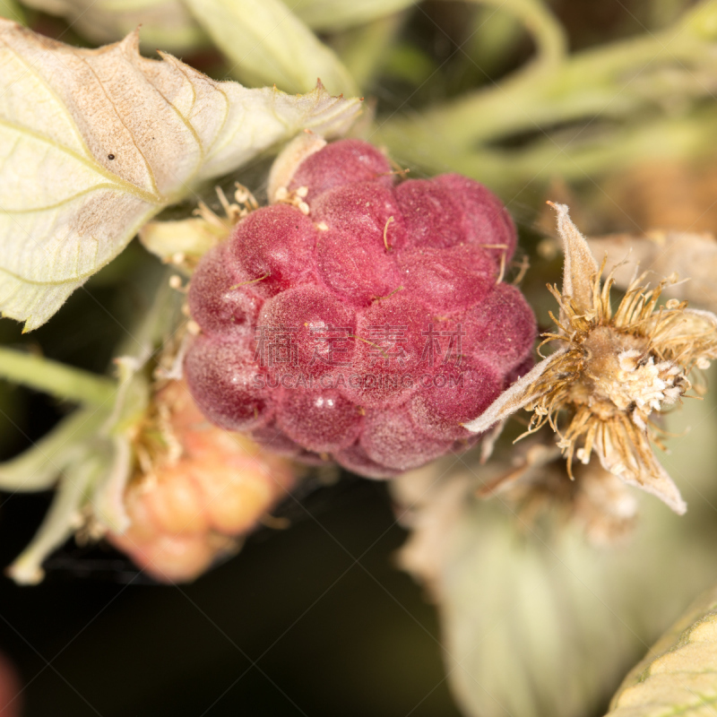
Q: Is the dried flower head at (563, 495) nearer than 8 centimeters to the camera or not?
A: Yep.
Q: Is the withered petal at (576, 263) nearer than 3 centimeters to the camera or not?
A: Nope.
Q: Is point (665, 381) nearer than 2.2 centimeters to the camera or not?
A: Nope.
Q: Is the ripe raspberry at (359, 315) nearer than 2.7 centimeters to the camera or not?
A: Nope.
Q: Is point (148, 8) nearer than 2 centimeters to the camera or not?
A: Nope.
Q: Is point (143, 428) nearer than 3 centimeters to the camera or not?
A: Nope.
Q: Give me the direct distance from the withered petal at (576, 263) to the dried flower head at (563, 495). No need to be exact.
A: 2 centimeters.
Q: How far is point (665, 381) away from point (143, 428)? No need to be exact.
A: 3 centimeters.
